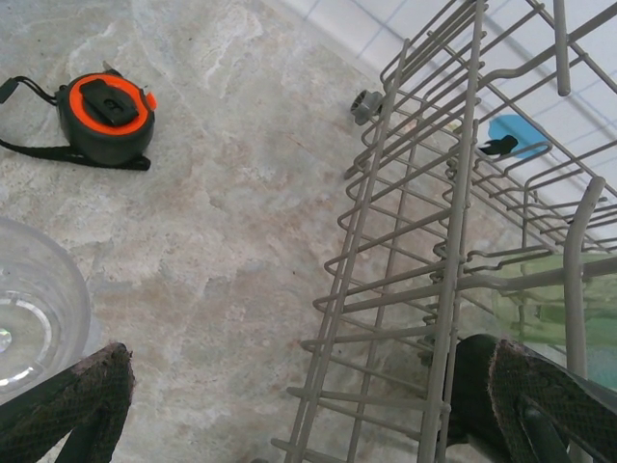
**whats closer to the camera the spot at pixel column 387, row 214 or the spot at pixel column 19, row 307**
spot at pixel column 19, row 307

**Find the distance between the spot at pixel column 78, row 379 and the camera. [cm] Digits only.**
7.4

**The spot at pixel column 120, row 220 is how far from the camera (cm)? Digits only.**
25.2

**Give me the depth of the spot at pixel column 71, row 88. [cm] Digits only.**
22.8

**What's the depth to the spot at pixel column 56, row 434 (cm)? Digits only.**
6.8

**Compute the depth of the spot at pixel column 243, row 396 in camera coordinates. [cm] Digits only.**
25.6

